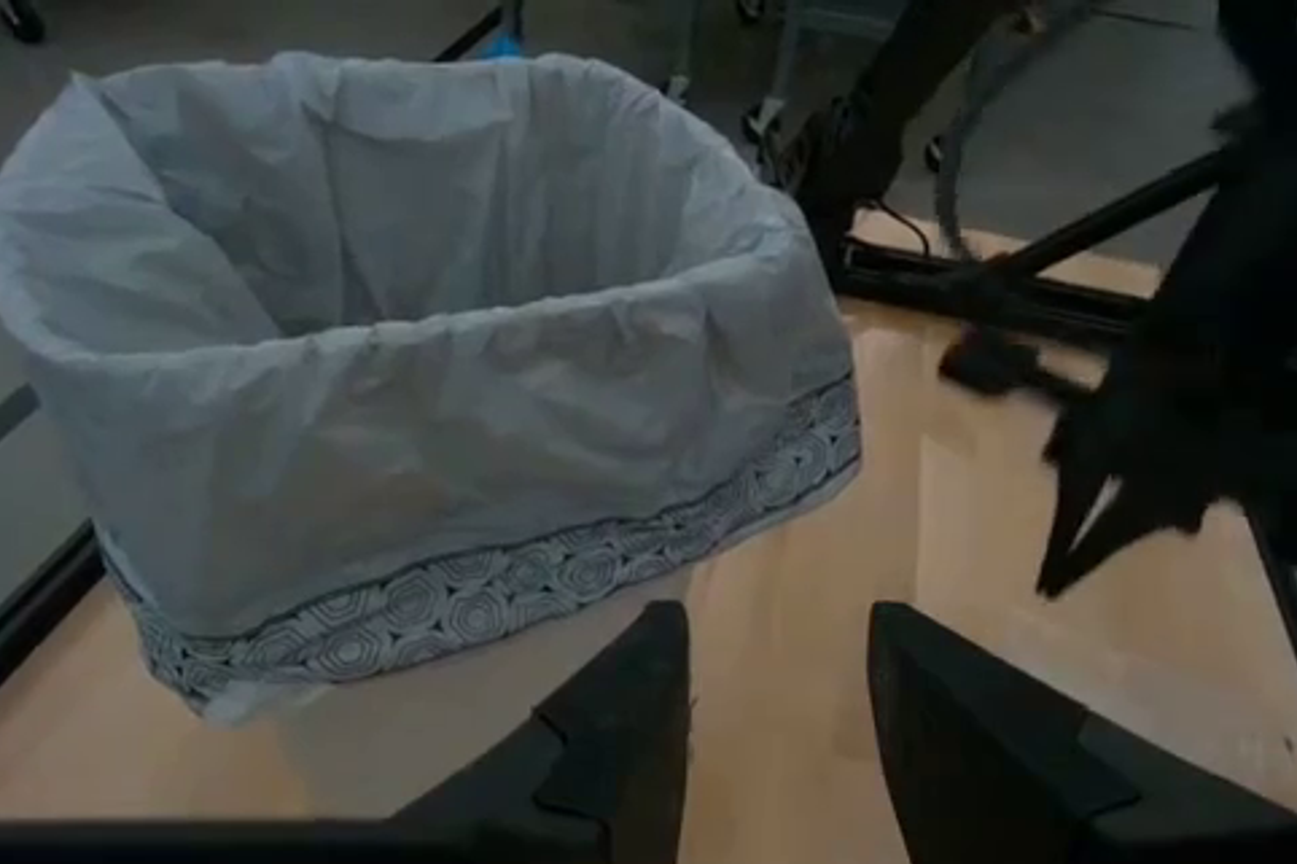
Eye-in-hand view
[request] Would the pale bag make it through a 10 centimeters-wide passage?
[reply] no
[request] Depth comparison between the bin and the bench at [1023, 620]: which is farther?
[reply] the bench
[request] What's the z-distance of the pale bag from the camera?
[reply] Estimated at 22.3 centimeters.
